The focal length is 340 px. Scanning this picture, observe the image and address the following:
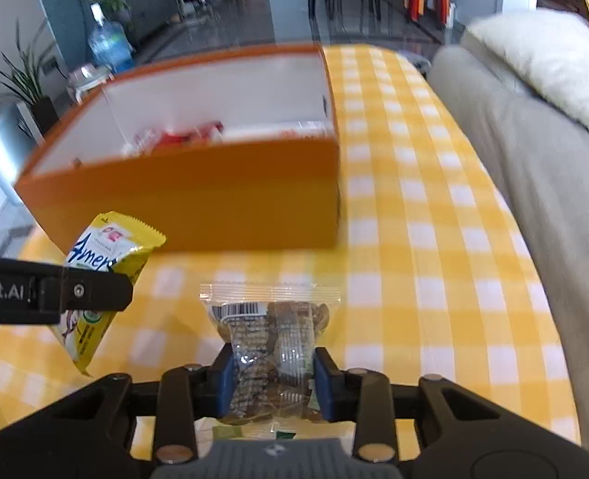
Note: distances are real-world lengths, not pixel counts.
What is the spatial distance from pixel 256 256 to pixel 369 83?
1.225ft

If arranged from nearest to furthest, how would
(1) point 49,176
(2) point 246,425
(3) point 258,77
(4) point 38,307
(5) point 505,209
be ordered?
(4) point 38,307, (2) point 246,425, (1) point 49,176, (5) point 505,209, (3) point 258,77

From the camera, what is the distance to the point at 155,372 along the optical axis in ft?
0.738

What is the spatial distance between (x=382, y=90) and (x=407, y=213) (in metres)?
0.271

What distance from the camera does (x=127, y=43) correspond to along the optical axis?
74.35 inches

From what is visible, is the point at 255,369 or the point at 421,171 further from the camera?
the point at 421,171

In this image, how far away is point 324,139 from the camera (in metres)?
0.209

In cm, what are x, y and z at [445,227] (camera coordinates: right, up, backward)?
(13.9, 1.3, -29.6)

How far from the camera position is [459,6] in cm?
198.1

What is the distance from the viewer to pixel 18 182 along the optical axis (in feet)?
0.745

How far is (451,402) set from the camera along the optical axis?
0.076 m

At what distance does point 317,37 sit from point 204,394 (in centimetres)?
235.5

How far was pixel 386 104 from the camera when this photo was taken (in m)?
0.453

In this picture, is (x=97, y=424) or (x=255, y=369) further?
(x=255, y=369)

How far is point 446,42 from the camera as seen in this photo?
192.2 centimetres

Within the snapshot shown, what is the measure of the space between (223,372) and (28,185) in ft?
0.854

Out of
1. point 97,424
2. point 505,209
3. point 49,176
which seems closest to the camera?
point 97,424

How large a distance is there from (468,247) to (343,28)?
2.390 metres

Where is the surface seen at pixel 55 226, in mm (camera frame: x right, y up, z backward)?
(-225, 18, -270)

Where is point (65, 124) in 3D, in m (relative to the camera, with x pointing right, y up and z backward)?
(-0.249, 0.134, -0.306)

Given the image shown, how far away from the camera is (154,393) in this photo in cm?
8.1

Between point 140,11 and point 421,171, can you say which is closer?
point 421,171

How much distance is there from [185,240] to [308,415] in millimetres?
203
